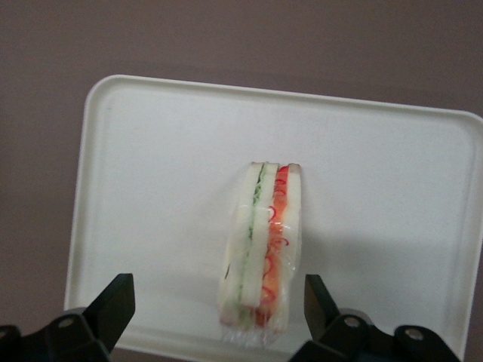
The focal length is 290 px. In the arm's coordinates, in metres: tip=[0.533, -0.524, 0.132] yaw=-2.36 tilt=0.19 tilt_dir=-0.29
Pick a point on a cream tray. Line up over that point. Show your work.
Cream tray: pixel (152, 189)
Going straight down, the gripper lands at: (232, 257)
Gap right in the image ≈ -0.089 m
Gap up in the image ≈ 0.049 m
Image right, in the arm's axes = (cos(yaw), sin(yaw)) = (cos(-2.36), sin(-2.36)) = (-0.710, -0.704)
Image up, in the arm's axes = (-sin(yaw), cos(yaw)) = (0.704, -0.710)
Move = gap right · image right + gap up · image up = -0.089 · (-0.710, -0.704) + 0.049 · (0.704, -0.710) = (0.098, 0.028) m
New position = tip + move = (0.533, -0.524) + (0.098, 0.028) = (0.631, -0.496) m
Distance to move = √(0.098² + 0.028²) = 0.102 m
Lined up before the move (within 0.02 m)? 0.102 ≥ 0.02, so no
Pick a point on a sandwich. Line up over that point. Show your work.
Sandwich: pixel (264, 250)
Going straight down, the gripper lands at: (232, 257)
Gap right in the image ≈ 0.023 m
Gap up in the image ≈ 0.006 m
Image right, in the arm's axes = (cos(yaw), sin(yaw)) = (cos(-2.36), sin(-2.36)) = (-0.710, -0.704)
Image up, in the arm's axes = (-sin(yaw), cos(yaw)) = (0.704, -0.710)
Move = gap right · image right + gap up · image up = 0.023 · (-0.710, -0.704) + 0.006 · (0.704, -0.710) = (-0.012, -0.020) m
New position = tip + move = (0.533, -0.524) + (-0.012, -0.020) = (0.521, -0.544) m
Distance to move = √((-0.012)² + (-0.020)²) = 0.023 m
Lined up before the move (within 0.02 m)? 0.023 ≥ 0.02, so no
